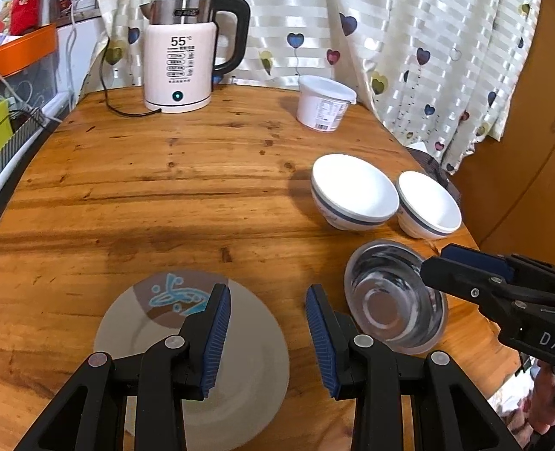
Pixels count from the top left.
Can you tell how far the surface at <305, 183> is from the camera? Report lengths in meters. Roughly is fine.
0.37 m
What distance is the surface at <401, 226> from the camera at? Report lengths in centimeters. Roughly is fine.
35 cm
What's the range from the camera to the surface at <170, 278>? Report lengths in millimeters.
202 mm
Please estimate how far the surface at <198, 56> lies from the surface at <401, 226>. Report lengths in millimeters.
443 mm
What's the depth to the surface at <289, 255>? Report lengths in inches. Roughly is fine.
11 in
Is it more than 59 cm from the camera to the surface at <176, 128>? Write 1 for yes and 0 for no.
0
